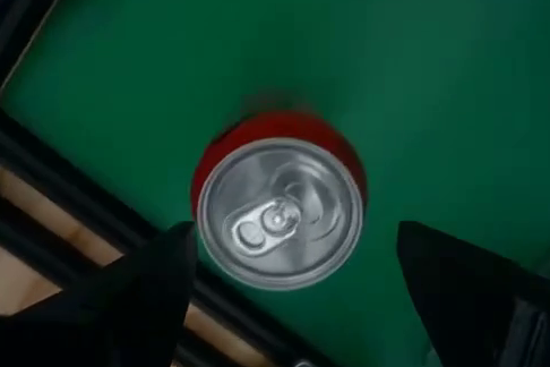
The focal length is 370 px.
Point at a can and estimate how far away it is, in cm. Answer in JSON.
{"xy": [278, 188], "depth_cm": 12.4}
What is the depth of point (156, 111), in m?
0.242
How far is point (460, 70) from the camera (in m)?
0.225
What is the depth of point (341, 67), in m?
0.228
